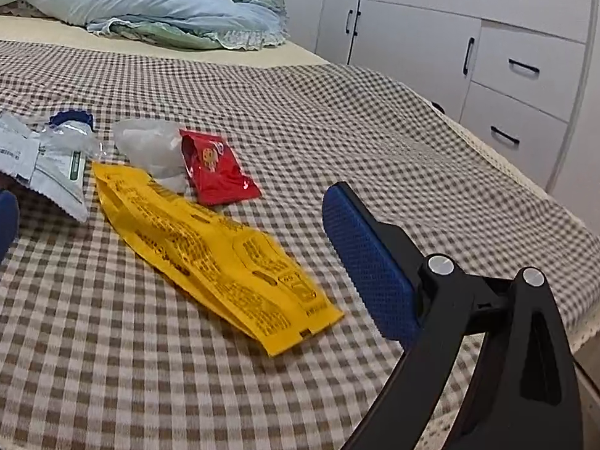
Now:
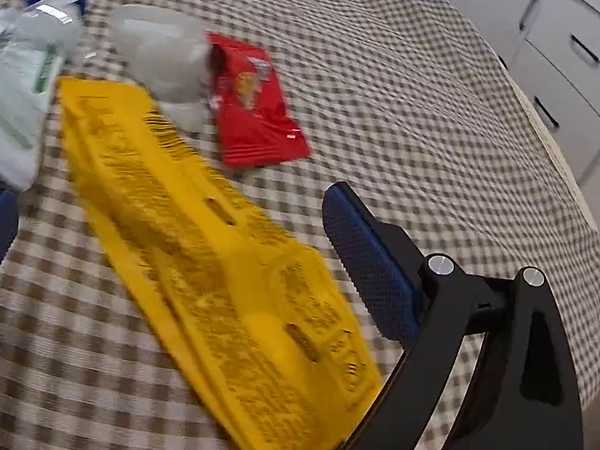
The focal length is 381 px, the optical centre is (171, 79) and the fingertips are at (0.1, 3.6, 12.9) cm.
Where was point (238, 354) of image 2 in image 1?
[224, 284]
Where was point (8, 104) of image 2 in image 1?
[62, 180]
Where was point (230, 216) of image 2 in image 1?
[207, 220]
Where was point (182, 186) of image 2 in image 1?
[176, 211]
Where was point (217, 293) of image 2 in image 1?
[205, 258]
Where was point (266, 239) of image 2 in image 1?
[230, 228]
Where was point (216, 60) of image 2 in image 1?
[188, 146]
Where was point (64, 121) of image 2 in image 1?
[98, 187]
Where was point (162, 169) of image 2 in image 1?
[163, 205]
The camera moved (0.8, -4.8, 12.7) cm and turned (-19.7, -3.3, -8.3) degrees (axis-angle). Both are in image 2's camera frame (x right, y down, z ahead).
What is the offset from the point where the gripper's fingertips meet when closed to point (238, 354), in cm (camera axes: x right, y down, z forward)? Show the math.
Same point in image 1: (224, 284)
Lens distortion: too large to triangulate
Depth ≈ 11.2 cm
Right of the camera ≈ 2.5 cm
Down from the camera ≈ 10.1 cm
Offset = (right, down, depth) - fingertips = (2.5, 10.1, 11.2) - (0.1, 3.6, 12.9) = (2.4, 6.5, -1.7) cm
Between the fingers? no
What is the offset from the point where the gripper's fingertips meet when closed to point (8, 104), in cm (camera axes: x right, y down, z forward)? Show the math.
Same point in image 1: (62, 180)
Lens distortion: small
With the camera's turn undone = (62, 180) rotated by (19.7, 3.3, 8.3) degrees = (84, 32)
Shift in x = 84 - 8 = 76 px
Pixels from centre = 84 - 171 = -87 px
Depth = (focal length * move right - pixels from centre * move ahead) / shift = (381 * 0.8 - (-87) * 12.7) / 76 = (304.8 - (-1104.9)) / 76 = 1409.7 / 76 = 18.5 cm
Right of the camera ≈ -8.4 cm
Down from the camera ≈ 1.3 cm
Offset = (right, down, depth) - fingertips = (-8.4, 1.3, 18.5) - (0.1, 3.6, 12.9) = (-8.5, -2.3, 5.6) cm
Between the fingers? no
